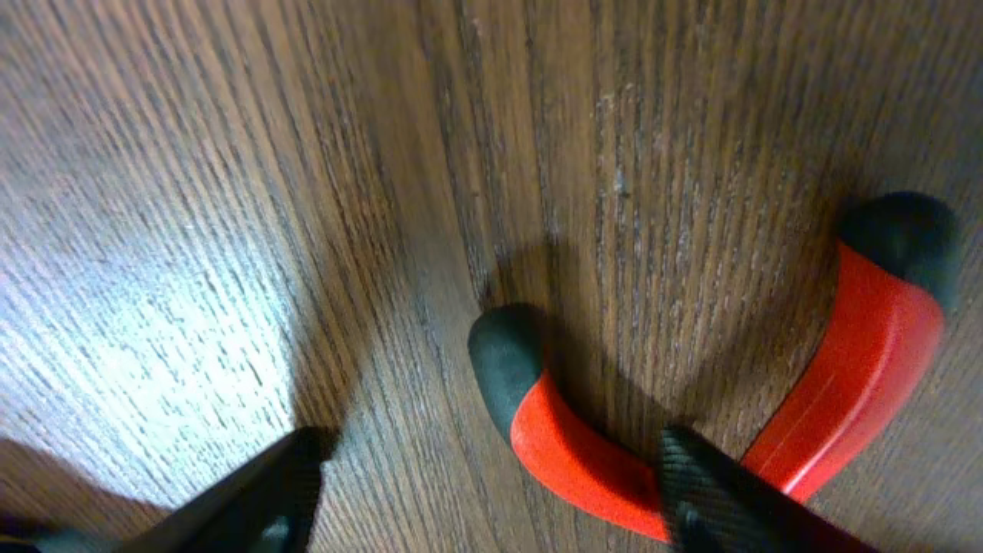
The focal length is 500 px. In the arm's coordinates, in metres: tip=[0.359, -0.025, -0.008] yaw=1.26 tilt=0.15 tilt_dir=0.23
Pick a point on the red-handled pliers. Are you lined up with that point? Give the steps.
Red-handled pliers: pixel (899, 231)
Going straight down, the gripper lands at: (486, 431)
Error right in the image ≈ 0.056 m
Error up in the image ≈ 0.049 m
Image right, in the arm's axes = (cos(yaw), sin(yaw)) = (cos(1.26), sin(1.26)) = (0.306, 0.952)
Image up, in the arm's axes = (-sin(yaw), cos(yaw)) = (-0.952, 0.306)
Move = error right × image right + error up × image up = 0.056 × (0.306, 0.952) + 0.049 × (-0.952, 0.306) = (-0.030, 0.068) m
New position = tip + move = (0.359, -0.025) + (-0.030, 0.068) = (0.329, 0.043) m
Length of the move = √((-0.030)² + 0.068²) = 0.074 m
Lined up (within 0.02 m)? 0.074 ≥ 0.02, so no
